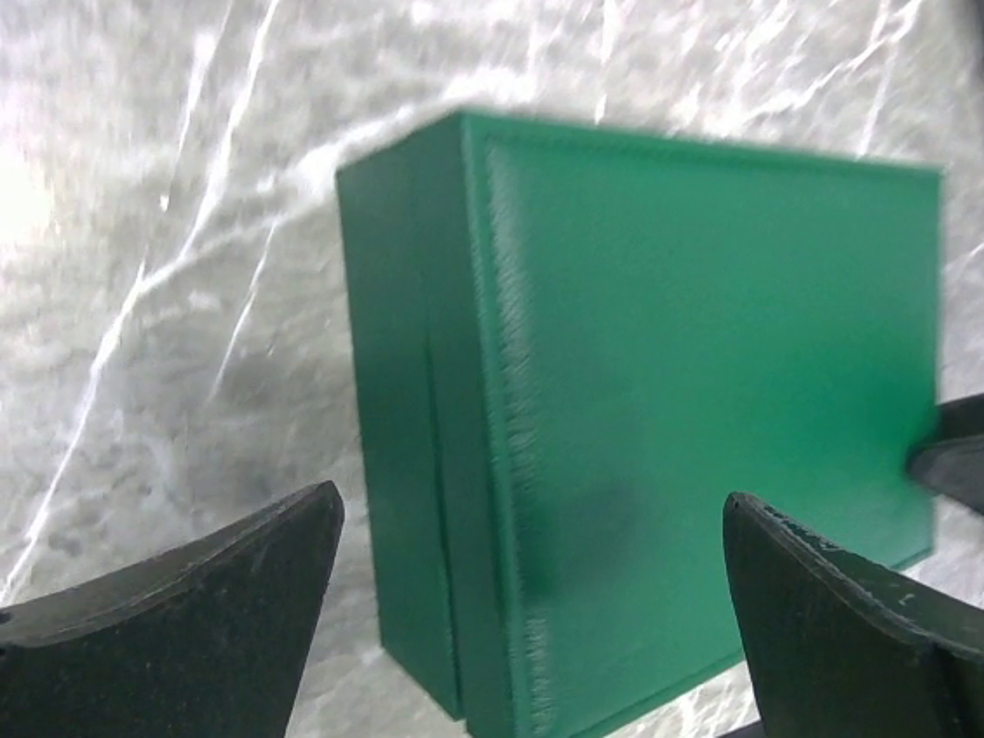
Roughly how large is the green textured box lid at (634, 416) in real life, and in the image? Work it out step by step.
True span ≈ 16.6 cm
Edges: (629, 719), (639, 136)
Span in the image = √((639 − 629)² + (719 − 136)²) = 583 px
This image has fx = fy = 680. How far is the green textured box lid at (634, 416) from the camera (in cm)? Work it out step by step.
Distance from the camera = focal length × true span / span in the image = 680 × 16.6 / 583 = 19.4 cm
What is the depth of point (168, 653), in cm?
8.5
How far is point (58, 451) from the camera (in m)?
0.187
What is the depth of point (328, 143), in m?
0.218
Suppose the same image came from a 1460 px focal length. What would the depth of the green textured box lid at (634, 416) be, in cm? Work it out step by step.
Distance from the camera = focal length × true span / span in the image = 1460 × 16.6 / 583 = 41.6 cm
